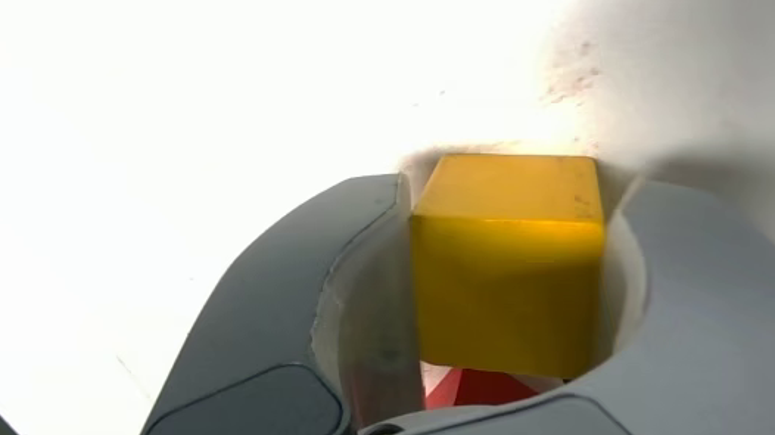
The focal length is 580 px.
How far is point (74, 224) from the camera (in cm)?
20.2
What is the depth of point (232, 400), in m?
0.072
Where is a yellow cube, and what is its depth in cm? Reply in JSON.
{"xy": [509, 233], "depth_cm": 11.3}
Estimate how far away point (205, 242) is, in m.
0.191
